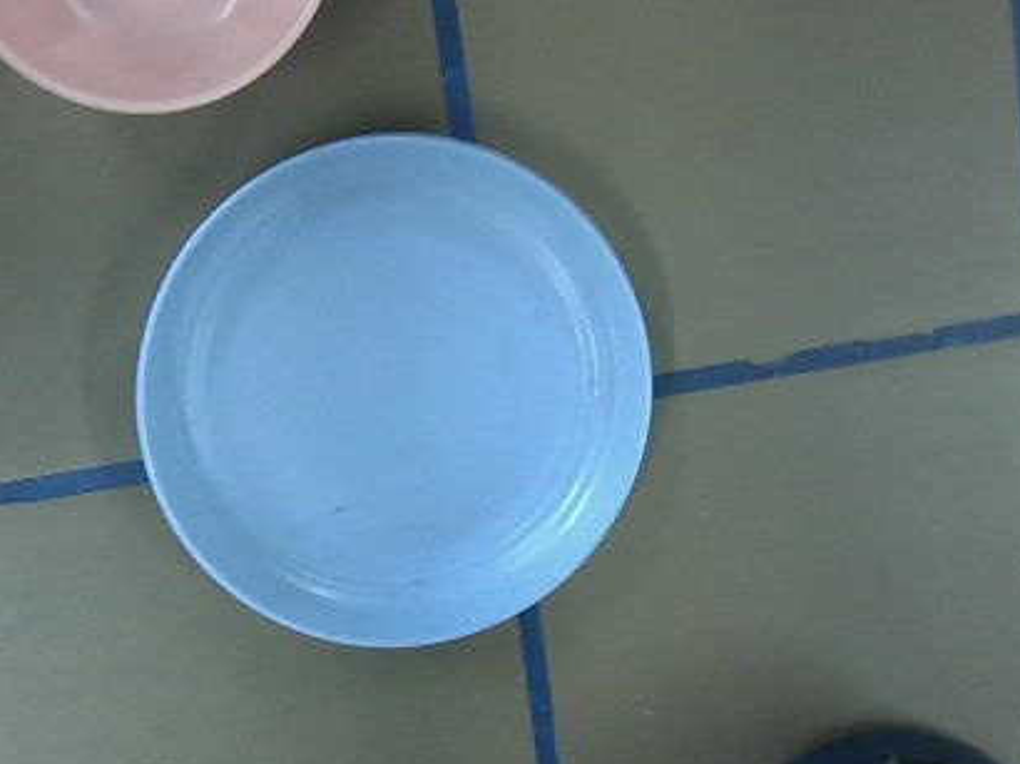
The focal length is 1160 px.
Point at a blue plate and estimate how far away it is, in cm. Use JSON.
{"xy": [394, 369], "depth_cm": 46.8}
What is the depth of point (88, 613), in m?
0.475
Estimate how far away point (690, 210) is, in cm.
47.4
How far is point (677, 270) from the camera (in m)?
0.477
